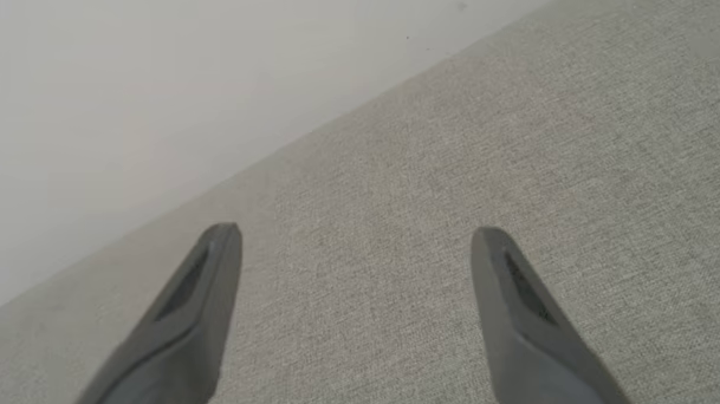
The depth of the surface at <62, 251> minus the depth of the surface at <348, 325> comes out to 50.5 centimeters.
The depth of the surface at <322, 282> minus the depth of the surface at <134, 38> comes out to -30.3 centimeters.
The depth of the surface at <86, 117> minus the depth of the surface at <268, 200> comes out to 26.6 centimeters.
